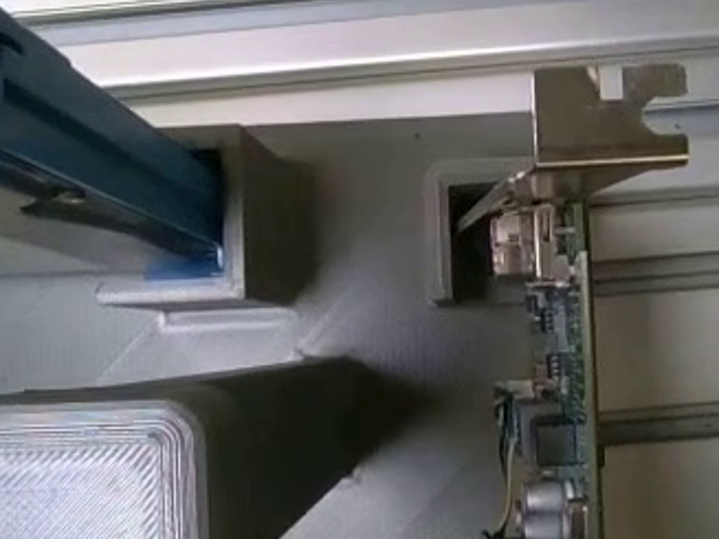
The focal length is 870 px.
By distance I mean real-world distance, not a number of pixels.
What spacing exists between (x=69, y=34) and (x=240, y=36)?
47 millimetres

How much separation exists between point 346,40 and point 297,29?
1.3 cm

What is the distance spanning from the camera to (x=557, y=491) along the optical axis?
139mm

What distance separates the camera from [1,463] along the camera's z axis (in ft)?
0.286

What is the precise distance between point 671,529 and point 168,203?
147mm

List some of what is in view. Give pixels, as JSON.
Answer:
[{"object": "gpu", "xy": [566, 370]}]

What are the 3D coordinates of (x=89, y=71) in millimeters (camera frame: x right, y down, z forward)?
(-72, -53, 248)

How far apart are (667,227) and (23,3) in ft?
0.606

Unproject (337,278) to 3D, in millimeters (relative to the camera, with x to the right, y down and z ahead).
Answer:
(-5, 2, 227)

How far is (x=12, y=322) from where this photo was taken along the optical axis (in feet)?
0.780

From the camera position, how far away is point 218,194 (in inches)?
7.58

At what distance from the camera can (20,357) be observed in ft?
0.776

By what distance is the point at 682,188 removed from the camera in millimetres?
220

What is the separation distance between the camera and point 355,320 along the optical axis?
22.5cm

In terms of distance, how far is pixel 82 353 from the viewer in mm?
234

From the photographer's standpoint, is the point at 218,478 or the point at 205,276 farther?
the point at 205,276

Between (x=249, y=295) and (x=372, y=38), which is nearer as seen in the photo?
(x=249, y=295)

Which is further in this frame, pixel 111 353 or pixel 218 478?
pixel 111 353
